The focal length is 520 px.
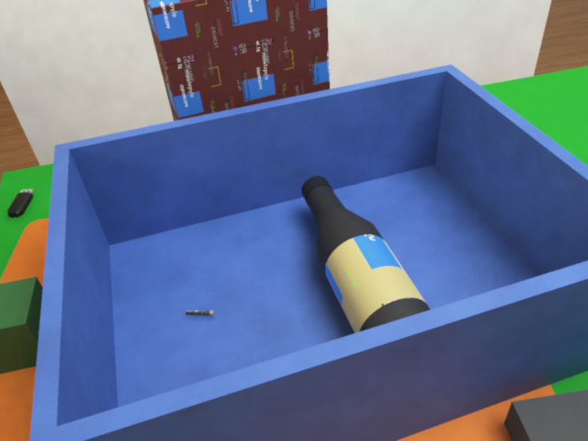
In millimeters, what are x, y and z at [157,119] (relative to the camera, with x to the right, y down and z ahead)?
(-222, -165, 857)

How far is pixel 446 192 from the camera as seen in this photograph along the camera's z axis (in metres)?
0.57

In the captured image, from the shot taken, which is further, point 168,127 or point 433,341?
point 168,127

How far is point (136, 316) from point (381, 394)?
24.5cm

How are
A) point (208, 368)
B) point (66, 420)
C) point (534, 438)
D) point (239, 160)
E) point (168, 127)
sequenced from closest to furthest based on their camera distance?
point (66, 420)
point (534, 438)
point (208, 368)
point (168, 127)
point (239, 160)

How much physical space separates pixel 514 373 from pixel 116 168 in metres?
0.38

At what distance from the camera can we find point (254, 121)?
50.5cm

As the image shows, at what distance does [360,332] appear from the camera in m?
0.29

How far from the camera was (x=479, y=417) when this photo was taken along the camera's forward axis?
1.224 feet

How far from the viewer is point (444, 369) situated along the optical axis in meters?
0.32

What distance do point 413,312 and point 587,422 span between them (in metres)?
0.13

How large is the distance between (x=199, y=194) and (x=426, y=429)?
1.018 feet

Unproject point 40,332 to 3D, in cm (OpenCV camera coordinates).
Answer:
(-14.9, 6.6, 31.1)

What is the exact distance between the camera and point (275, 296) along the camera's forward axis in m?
0.47

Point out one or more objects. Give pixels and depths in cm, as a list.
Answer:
- cube (2, 326): 40.7 cm
- plug (20, 203): 60.2 cm

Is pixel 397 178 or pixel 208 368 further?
pixel 397 178

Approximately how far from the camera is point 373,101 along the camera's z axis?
0.53 m

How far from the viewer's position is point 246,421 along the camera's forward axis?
0.954 ft
